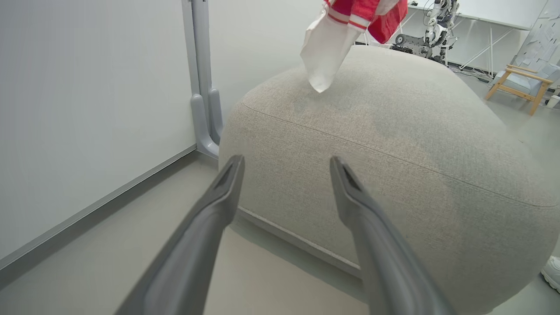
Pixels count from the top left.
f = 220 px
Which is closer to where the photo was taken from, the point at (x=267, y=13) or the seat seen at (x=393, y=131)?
The seat seen at (x=393, y=131).
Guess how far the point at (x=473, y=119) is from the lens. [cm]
About 36.2 cm.
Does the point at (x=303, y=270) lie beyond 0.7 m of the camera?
No.
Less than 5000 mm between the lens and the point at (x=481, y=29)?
Yes.
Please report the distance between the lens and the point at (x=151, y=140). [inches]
About 21.2 in.
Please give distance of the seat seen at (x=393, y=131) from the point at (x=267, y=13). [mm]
About 683 mm.
